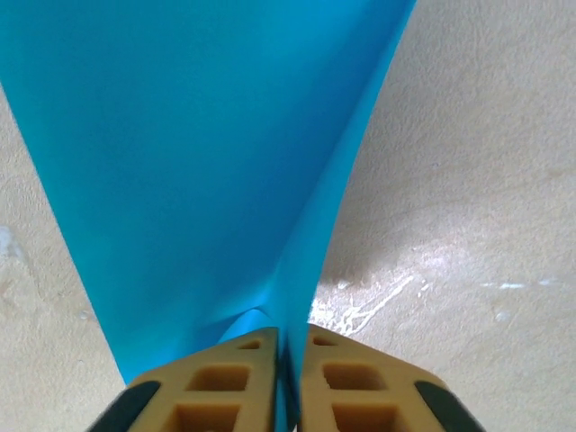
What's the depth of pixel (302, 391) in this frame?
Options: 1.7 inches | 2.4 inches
2.4 inches
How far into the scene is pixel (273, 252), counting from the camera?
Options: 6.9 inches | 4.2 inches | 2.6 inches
4.2 inches
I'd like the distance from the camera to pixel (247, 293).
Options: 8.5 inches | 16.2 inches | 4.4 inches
4.4 inches
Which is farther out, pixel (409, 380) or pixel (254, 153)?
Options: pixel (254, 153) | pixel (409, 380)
pixel (254, 153)
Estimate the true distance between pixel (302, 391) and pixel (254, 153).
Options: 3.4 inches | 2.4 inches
2.4 inches
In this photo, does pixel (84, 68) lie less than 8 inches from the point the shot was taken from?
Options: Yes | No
Yes
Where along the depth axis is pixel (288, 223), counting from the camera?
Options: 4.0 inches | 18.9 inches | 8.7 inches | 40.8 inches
4.0 inches
